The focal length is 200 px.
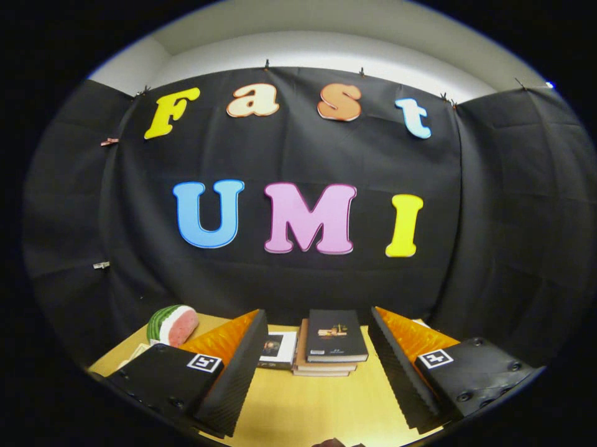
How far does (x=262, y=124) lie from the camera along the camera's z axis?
0.818 m

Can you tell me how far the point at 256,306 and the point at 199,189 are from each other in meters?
0.686

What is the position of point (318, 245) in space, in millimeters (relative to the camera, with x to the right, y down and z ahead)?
(83, 109, 870)

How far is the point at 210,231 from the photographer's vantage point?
870 mm

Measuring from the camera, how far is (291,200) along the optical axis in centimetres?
85.4

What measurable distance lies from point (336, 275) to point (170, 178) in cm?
96.7

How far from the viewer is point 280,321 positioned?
899mm

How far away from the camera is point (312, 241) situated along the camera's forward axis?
869mm

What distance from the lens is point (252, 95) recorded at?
80.4cm

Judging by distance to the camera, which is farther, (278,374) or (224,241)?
(224,241)

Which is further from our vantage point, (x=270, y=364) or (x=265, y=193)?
(x=265, y=193)

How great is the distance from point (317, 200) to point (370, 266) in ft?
1.373

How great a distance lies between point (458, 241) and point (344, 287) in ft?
2.226

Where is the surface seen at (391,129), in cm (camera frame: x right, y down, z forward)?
(43.1, -53.0, 81.2)

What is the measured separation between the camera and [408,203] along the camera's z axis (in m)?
0.841

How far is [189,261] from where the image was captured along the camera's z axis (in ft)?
2.914
